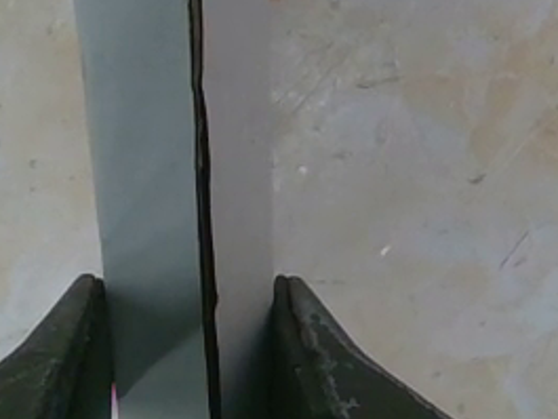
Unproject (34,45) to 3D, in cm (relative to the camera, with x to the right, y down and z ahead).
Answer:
(-5.4, -3.6, 19.5)

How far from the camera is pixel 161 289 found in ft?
0.390

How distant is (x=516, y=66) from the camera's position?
0.689 feet

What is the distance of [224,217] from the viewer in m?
0.115

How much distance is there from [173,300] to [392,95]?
106mm

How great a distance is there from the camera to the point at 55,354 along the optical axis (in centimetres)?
10.3

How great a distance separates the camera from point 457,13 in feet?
0.669

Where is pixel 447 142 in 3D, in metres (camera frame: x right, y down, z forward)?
(0.039, -0.016, 0.215)

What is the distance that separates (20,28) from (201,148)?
10.3cm

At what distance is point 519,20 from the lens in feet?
0.676

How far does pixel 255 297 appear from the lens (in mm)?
128

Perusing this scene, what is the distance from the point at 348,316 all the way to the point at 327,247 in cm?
2.0

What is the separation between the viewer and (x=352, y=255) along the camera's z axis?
0.224m

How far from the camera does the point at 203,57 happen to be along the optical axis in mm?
105

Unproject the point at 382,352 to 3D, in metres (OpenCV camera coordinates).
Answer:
(0.026, 0.036, 0.235)
